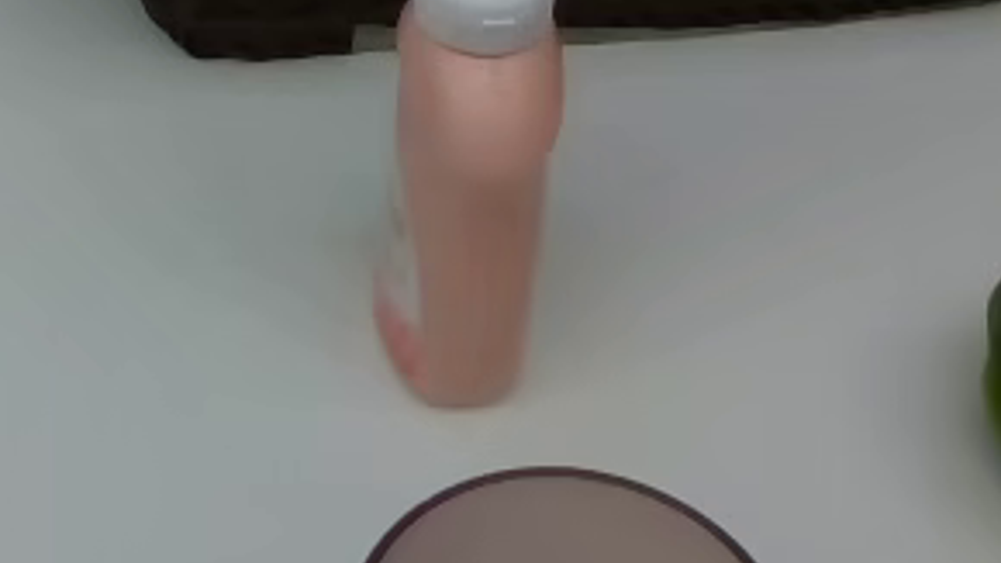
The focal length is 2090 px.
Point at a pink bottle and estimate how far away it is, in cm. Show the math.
Position in the image: (478, 43)
Edges: (399, 140), (551, 153)
Apparent size = sqrt((551 - 399)^2 + (153 - 140)^2) = 153 px
True size: about 3.1 cm
Depth = focal length * true size / apparent size = 2090 * 3.1 / 153 = 42.3 cm
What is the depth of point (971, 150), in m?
0.526
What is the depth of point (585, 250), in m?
0.504
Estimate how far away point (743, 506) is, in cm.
45.5
